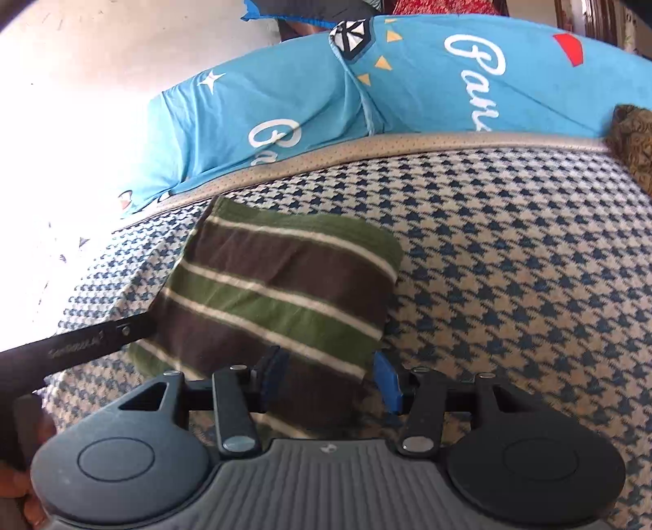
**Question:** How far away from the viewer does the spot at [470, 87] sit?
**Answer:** Roughly 30.3 centimetres from the viewpoint.

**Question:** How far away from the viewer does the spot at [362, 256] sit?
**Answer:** Roughly 20.7 centimetres from the viewpoint.

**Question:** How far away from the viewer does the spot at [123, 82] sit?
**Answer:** Roughly 66.2 centimetres from the viewpoint.

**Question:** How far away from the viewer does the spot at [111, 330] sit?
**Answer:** Roughly 18.0 centimetres from the viewpoint.

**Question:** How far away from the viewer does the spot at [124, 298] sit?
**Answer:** Roughly 31.4 centimetres from the viewpoint.

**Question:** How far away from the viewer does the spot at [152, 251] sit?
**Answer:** Roughly 35.4 centimetres from the viewpoint.

